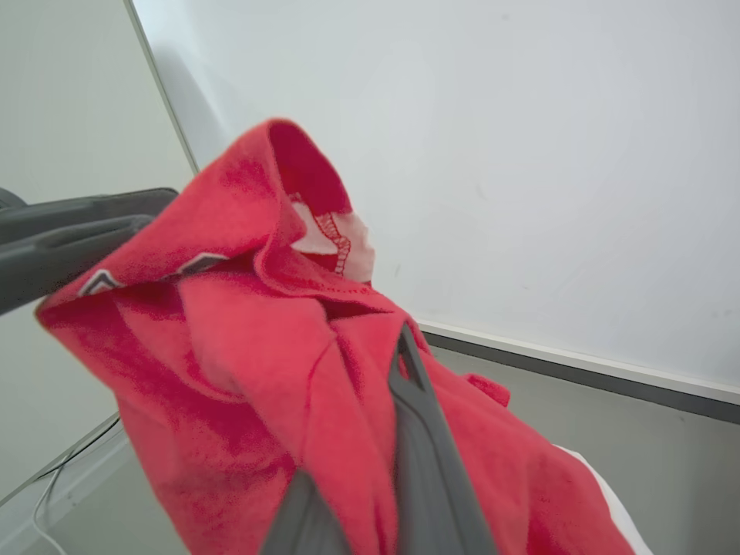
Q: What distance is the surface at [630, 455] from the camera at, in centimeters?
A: Around 54.8 centimeters
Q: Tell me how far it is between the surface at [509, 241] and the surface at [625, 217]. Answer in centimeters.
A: Around 18.1 centimeters
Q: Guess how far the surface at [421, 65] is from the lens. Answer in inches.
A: Around 23.9 inches
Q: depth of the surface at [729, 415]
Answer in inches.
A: Around 21.1 inches
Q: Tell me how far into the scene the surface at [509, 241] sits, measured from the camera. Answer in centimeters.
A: Around 65.4 centimeters
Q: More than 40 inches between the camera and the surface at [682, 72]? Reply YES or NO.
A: NO
